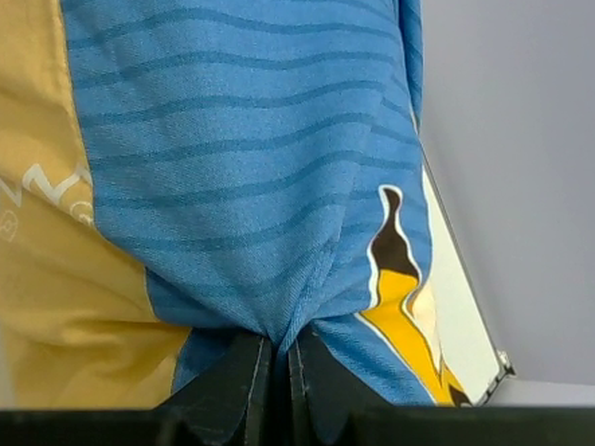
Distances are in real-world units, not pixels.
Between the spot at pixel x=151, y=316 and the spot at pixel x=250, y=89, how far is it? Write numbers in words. Seven centimetres
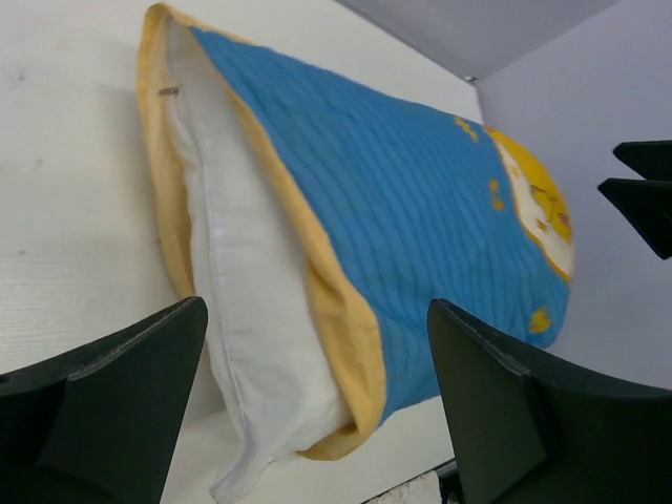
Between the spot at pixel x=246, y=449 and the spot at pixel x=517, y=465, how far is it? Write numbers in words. Twenty centimetres
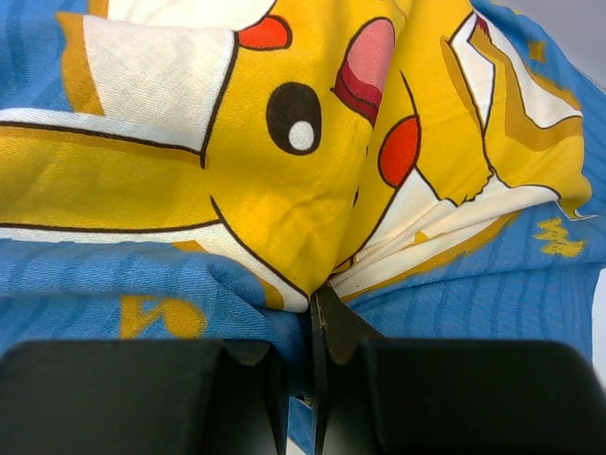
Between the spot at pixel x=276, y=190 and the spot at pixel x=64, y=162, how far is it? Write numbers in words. Five centimetres
